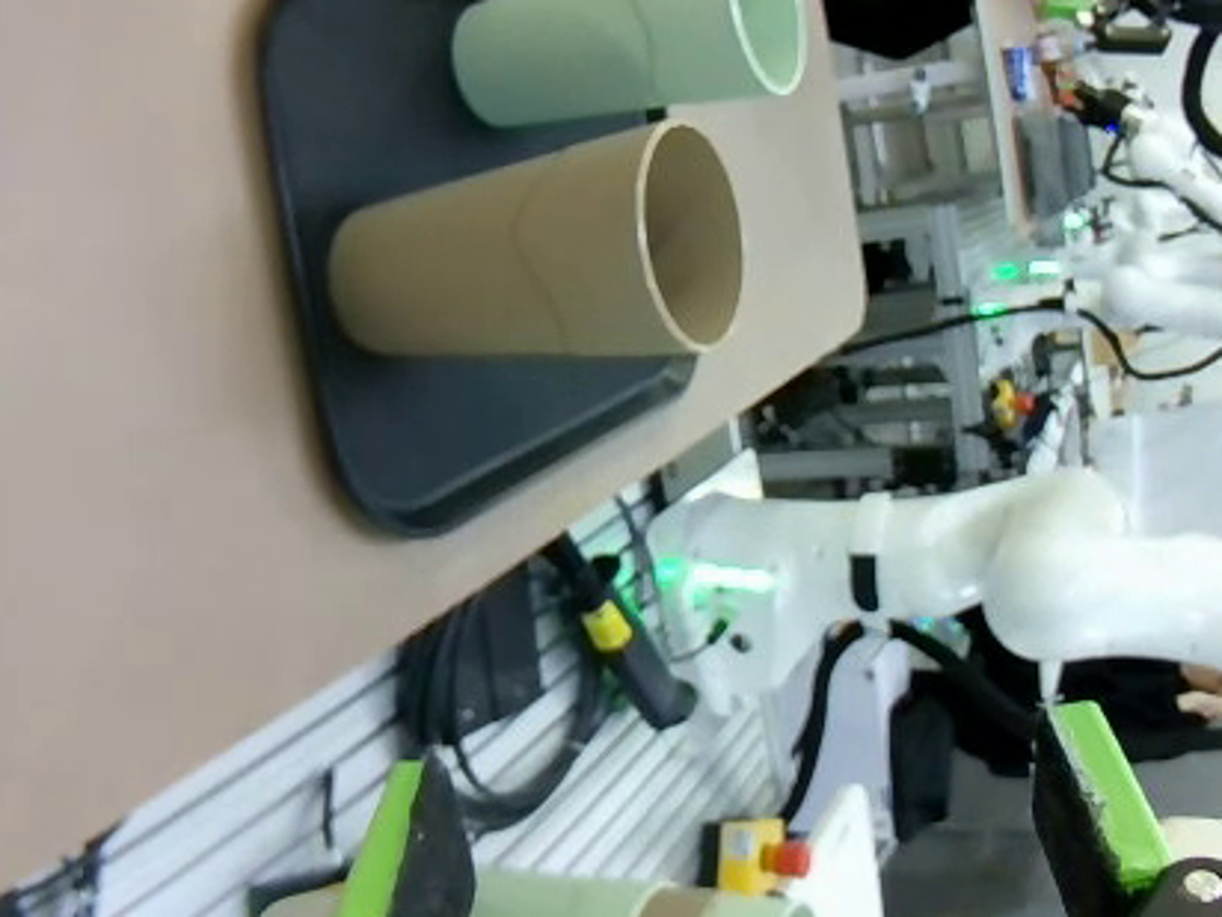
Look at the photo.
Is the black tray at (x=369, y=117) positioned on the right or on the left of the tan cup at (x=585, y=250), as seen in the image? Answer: left
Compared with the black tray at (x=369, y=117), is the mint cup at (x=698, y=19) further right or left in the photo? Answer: right
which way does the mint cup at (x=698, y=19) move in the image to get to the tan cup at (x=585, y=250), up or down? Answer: down
